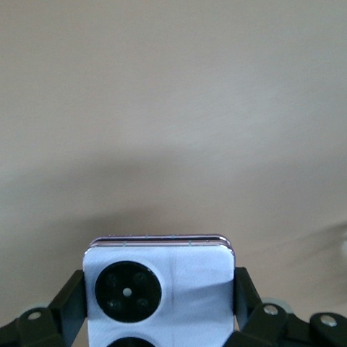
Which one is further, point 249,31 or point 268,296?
point 268,296

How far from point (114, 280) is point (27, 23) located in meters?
0.31

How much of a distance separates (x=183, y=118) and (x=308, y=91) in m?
0.15

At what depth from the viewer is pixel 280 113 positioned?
32.5 centimetres

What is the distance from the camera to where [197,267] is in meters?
0.13

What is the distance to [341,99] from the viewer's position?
0.32 m

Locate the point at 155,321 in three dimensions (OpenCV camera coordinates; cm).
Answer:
(-0.9, 7.1, 13.4)

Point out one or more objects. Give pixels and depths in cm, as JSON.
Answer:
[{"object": "phone", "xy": [158, 282], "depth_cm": 13.1}]

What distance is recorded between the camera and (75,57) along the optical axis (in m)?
0.32

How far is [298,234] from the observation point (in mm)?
336

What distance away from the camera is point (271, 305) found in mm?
110

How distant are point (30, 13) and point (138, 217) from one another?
0.26 m

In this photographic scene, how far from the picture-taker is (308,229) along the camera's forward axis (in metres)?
0.34

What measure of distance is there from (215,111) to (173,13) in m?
0.12

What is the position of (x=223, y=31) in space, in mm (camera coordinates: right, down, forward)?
(57, -162, 316)

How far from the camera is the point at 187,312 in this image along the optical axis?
0.13 m
